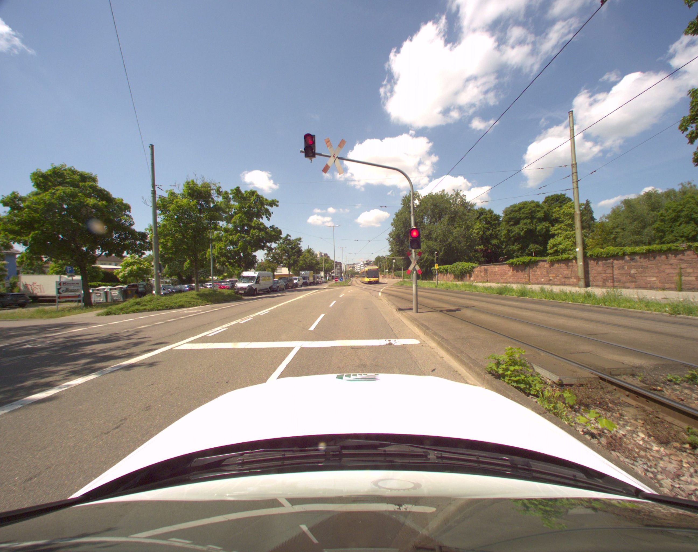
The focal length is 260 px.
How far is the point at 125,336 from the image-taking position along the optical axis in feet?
24.6

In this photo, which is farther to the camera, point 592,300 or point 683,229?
point 683,229

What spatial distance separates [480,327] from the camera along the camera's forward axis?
21.4ft

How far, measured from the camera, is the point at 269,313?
37.6ft

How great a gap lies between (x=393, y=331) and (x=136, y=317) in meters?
12.8

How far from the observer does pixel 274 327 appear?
7.78 m

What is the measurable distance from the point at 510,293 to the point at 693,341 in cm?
967

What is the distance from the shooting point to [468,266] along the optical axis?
106 ft

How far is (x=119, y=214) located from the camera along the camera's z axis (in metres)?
19.1

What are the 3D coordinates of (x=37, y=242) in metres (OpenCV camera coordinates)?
(-19.36, -1.90, 15.96)

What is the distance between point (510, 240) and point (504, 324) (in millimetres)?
85510

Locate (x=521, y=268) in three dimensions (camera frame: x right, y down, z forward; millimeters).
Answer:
(14514, -515, 22623)

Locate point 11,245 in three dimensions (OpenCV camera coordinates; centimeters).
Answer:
(-1978, -166, 1508)

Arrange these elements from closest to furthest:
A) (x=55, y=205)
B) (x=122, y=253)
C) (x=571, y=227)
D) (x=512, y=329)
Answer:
(x=512, y=329) → (x=55, y=205) → (x=122, y=253) → (x=571, y=227)

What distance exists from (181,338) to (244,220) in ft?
83.3

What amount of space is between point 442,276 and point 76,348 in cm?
4223

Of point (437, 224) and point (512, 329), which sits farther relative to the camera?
point (437, 224)

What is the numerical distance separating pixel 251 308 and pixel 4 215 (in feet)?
53.0

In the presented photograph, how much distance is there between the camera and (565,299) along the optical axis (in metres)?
10.6

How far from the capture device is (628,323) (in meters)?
6.36

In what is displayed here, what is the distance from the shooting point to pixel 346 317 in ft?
31.2

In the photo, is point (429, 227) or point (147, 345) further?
point (429, 227)

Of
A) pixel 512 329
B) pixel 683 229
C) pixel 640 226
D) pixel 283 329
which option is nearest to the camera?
pixel 512 329
